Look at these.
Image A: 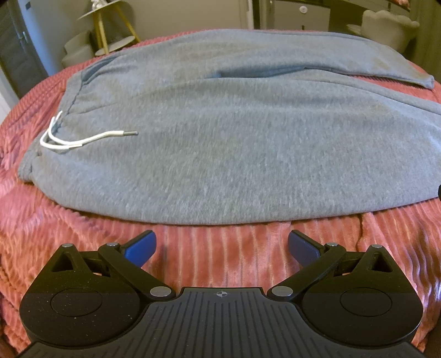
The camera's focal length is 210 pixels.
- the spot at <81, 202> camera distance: 20.4cm
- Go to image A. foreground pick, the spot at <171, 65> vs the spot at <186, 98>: the spot at <186, 98>
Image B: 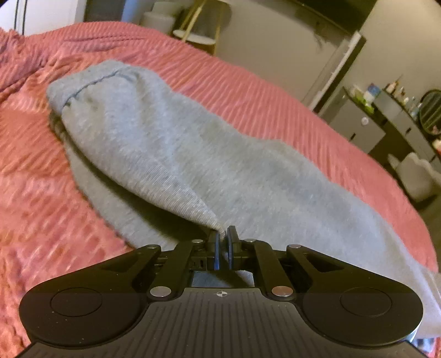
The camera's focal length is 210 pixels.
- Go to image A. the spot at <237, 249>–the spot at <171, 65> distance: 36.9cm
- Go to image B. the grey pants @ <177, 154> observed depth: 23.5cm
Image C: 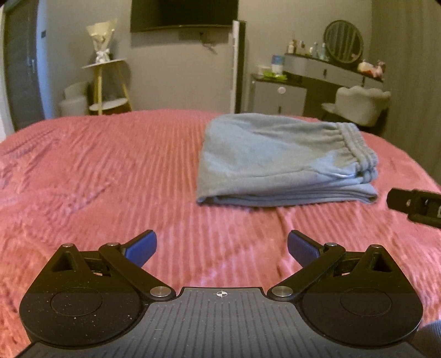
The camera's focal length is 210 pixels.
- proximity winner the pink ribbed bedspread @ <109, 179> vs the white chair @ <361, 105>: the pink ribbed bedspread
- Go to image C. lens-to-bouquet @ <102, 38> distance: 121.5cm
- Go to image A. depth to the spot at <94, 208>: 20.3cm
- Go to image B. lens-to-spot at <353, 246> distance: 25.5cm
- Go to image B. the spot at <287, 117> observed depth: 45.6cm
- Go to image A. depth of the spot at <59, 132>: 27.3cm
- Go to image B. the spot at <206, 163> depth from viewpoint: 24.7cm
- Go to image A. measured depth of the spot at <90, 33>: 122.2cm
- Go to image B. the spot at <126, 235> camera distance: 17.0cm
